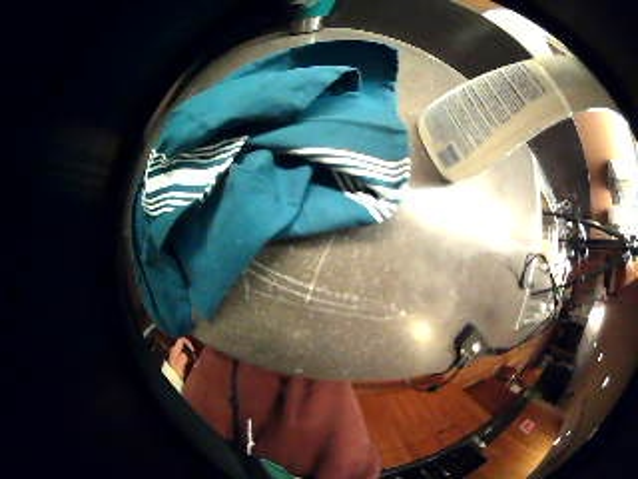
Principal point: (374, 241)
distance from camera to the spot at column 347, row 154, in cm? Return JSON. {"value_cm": 12.4}
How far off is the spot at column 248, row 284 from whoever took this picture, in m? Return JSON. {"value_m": 0.114}
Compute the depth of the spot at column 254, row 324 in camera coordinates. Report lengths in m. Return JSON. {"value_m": 0.111}
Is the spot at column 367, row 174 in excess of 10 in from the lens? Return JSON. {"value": false}
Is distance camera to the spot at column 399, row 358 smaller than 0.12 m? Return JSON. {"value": false}
